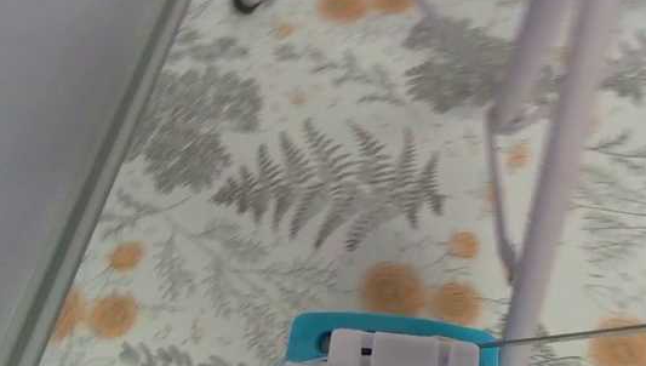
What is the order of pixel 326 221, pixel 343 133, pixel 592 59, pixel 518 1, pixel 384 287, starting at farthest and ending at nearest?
pixel 518 1 > pixel 343 133 > pixel 326 221 > pixel 384 287 > pixel 592 59

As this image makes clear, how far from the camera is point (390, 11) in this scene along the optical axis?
0.424 m

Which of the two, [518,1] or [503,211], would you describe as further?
[518,1]

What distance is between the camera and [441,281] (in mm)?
325

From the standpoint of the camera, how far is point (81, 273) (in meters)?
0.353

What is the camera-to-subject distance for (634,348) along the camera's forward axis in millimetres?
293

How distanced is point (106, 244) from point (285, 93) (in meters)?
0.162

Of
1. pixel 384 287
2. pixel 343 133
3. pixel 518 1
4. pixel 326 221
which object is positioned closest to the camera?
pixel 384 287

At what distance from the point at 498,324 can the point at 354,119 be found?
0.174 metres

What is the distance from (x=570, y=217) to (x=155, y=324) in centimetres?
27.6

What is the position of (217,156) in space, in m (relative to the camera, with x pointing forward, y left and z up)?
(0.382, 0.073, 0.018)

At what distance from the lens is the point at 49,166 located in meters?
0.378

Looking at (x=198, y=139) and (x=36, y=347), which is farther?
(x=198, y=139)

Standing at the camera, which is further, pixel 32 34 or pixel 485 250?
pixel 32 34

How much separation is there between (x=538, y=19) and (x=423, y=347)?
204mm

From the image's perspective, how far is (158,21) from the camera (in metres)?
0.448

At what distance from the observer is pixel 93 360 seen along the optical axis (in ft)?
1.074

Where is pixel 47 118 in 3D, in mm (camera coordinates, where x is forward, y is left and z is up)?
(373, 182, 42)

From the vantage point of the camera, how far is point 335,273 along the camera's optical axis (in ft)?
1.098

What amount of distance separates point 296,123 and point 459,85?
0.407 ft

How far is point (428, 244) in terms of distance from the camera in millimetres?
336

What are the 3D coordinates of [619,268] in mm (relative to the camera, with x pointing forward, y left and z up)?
(315, -191, -54)

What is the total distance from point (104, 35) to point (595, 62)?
1.163ft
